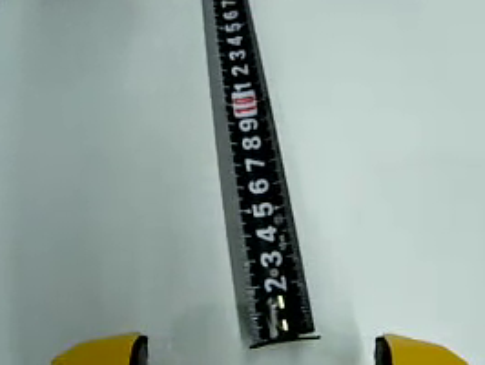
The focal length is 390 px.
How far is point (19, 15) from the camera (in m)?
0.221
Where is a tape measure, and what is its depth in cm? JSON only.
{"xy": [259, 216], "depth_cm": 15.2}
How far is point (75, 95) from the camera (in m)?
0.188
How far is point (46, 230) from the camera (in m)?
0.158
